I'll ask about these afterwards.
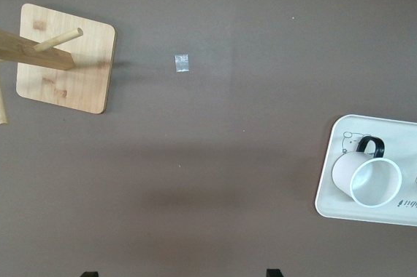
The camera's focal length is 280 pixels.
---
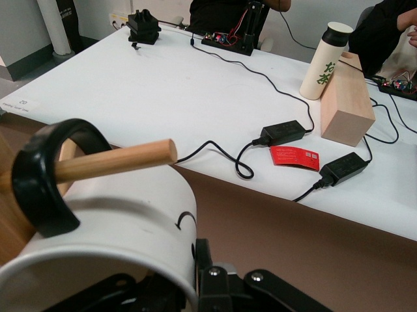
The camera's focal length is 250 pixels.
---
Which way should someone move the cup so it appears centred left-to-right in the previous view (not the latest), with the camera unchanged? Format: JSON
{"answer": "left"}

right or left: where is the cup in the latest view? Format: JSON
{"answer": "left"}

